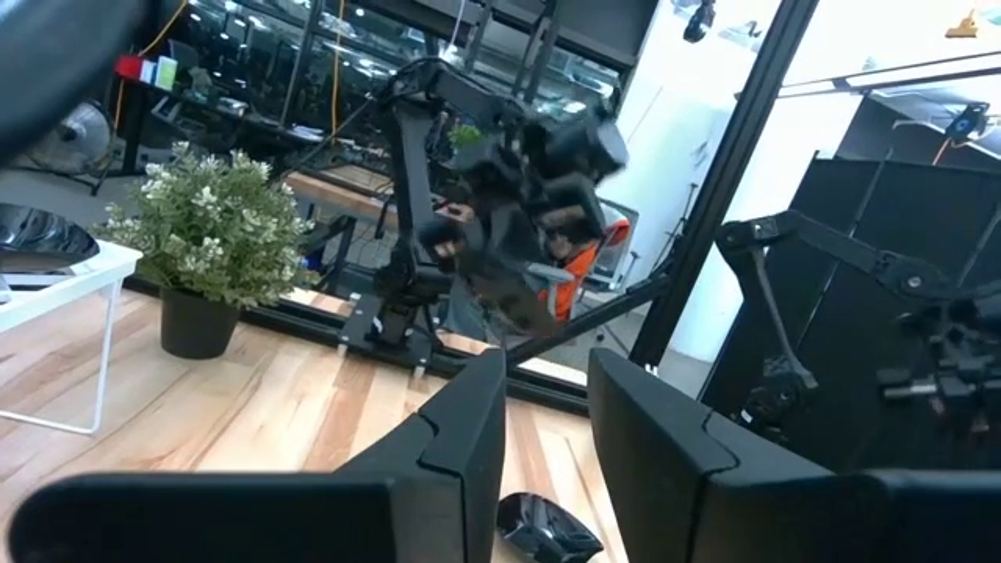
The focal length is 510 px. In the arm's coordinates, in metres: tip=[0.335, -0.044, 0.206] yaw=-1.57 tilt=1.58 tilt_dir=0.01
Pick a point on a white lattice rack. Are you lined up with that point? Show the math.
White lattice rack: pixel (96, 276)
Spot straight below the gripper: below the image
Error right in the image ≈ -0.252 m
Error up in the image ≈ 0.211 m
Image right, in the arm's axes = (cos(yaw), sin(yaw)) = (cos(-1.57), sin(-1.57)) = (0.001, -1.000)
Image up, in the arm's axes = (-sin(yaw), cos(yaw)) = (1.000, 0.001)
Move = error right × image right + error up × image up = -0.252 × (0.001, -1.000) + 0.211 × (1.000, 0.001) = (0.211, 0.252) m
New position = tip + move = (0.335, -0.044) + (0.211, 0.252) = (0.546, 0.208) m
Length of the move = √(0.211² + 0.252²) = 0.329 m
Lined up (within 0.02 m)? 0.329 ≥ 0.02, so no
